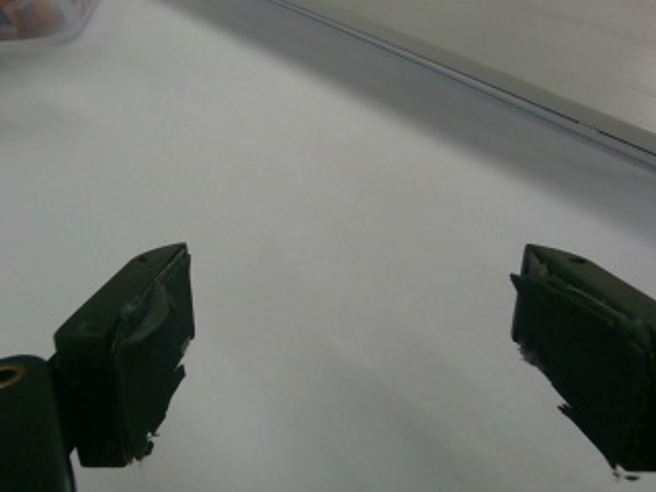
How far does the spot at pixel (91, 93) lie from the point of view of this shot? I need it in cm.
26.5 cm
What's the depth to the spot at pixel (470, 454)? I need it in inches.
6.0 in
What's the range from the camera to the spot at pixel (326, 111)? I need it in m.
0.246 m
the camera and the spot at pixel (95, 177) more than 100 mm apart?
yes
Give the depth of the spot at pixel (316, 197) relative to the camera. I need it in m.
0.214 m
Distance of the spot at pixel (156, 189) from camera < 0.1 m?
no
